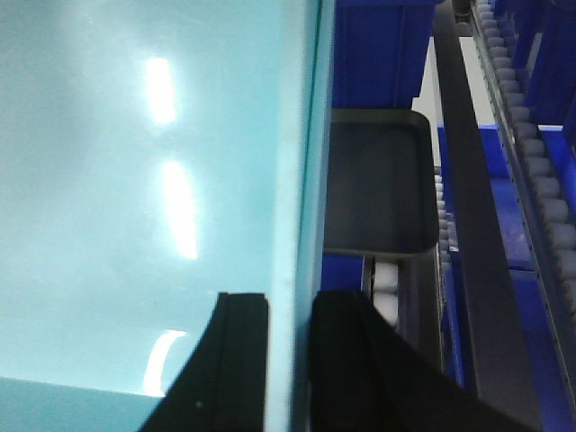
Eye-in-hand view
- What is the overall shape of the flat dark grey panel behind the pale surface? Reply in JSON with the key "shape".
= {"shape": "rectangle with rounded corners"}
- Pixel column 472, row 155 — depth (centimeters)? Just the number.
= 49.8
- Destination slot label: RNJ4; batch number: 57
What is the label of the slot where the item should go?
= The item should go to the slot labelled RNJ4.
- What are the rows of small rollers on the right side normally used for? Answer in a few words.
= letting items slide along easily
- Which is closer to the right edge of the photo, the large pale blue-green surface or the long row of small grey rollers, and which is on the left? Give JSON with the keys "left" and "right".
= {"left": "large pale blue-green surface", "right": "long row of small grey rollers"}
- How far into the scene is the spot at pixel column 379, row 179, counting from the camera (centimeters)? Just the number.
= 53.1
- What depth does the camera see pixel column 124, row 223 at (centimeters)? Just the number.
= 20.9
